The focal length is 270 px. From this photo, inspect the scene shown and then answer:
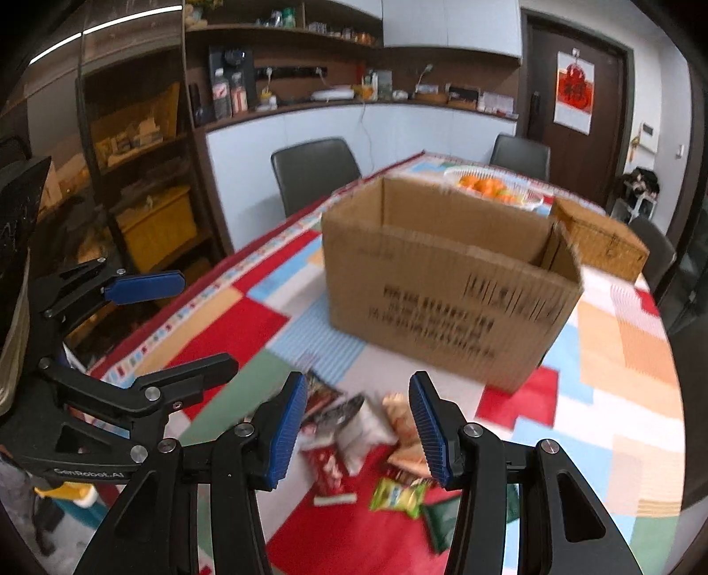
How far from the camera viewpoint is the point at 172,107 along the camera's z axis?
0.613 m

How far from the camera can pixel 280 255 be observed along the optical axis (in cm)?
45.7

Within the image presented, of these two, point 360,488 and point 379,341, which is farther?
point 379,341

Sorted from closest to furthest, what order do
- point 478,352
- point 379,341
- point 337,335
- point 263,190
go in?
point 478,352, point 379,341, point 337,335, point 263,190

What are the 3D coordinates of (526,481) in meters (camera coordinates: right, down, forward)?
(0.052, 0.054, 0.059)

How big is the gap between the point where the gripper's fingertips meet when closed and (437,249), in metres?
0.115

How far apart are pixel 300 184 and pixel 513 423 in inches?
34.80

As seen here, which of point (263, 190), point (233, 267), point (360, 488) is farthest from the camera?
point (263, 190)

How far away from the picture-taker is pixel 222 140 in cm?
76.6

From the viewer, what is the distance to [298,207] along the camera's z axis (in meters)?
0.854

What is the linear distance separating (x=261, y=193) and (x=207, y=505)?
3.658ft

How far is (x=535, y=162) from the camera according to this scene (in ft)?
3.963

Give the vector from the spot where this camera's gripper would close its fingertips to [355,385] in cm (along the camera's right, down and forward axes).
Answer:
(-0.3, 4.7, 14.7)

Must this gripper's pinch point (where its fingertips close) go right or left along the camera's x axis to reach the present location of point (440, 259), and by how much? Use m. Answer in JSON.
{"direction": "right", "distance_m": 0.061}

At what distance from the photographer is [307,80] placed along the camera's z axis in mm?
1329

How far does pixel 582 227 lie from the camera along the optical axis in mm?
387

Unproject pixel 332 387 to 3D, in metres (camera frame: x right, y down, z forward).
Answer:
(-0.026, 0.085, 0.274)

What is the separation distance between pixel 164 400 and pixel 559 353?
0.397 meters

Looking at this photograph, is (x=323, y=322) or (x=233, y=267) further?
(x=233, y=267)

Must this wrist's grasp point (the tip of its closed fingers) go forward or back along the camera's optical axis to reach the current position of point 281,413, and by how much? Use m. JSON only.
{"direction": "back", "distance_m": 0.044}

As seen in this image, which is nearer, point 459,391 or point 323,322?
point 459,391

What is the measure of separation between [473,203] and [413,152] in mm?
1896

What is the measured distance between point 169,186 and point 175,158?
15.6 centimetres

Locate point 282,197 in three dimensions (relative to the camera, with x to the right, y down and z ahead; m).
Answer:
(-0.243, -0.348, 0.818)

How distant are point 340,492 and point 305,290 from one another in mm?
275

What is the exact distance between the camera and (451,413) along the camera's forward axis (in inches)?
3.33

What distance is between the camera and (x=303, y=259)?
17.58 inches
